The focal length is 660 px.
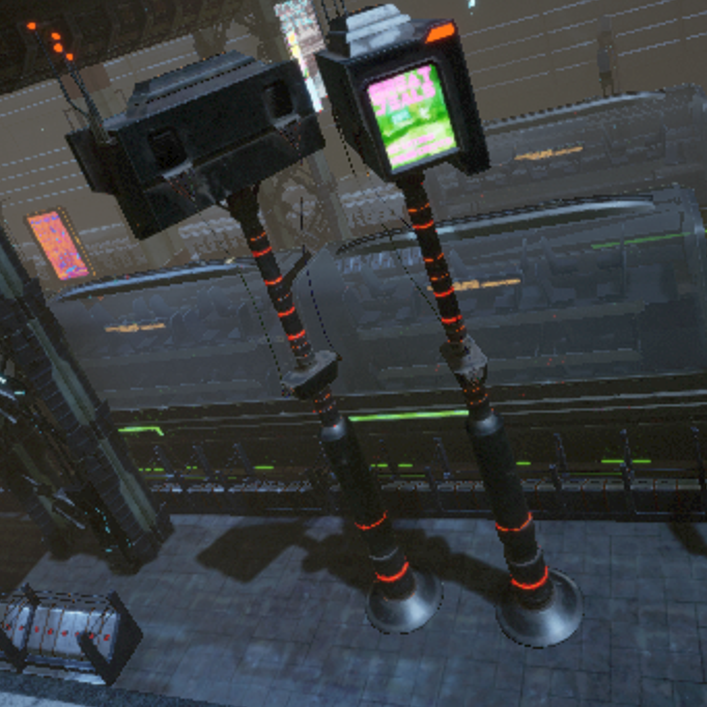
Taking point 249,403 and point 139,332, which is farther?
point 139,332

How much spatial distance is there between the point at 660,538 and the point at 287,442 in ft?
27.2

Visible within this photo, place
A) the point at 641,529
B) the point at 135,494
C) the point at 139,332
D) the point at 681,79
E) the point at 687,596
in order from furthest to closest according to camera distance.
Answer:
the point at 681,79 → the point at 139,332 → the point at 135,494 → the point at 641,529 → the point at 687,596

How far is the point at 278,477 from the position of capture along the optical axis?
60.4ft

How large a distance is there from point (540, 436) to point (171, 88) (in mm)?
9819

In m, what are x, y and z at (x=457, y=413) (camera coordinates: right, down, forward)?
(2.17, 1.16, 14.01)

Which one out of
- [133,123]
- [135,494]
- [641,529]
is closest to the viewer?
[133,123]

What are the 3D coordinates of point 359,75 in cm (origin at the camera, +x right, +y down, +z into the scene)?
(6, -265, 598)

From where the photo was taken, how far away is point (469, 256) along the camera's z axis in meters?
19.3

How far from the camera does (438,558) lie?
1306 centimetres

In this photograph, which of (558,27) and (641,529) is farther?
(558,27)

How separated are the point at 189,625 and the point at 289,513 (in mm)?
2873

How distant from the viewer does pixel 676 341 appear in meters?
13.7

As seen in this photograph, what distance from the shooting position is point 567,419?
43.3 feet

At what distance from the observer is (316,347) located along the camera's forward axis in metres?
14.7

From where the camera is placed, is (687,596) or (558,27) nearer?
(687,596)

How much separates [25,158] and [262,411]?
129ft

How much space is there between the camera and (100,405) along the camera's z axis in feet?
47.6

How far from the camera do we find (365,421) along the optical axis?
591 inches

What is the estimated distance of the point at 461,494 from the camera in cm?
1331

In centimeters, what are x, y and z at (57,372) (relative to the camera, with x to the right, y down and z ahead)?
(-583, 27, 1355)

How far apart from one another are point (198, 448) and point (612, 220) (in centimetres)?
1221

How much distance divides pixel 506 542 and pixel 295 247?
1870cm
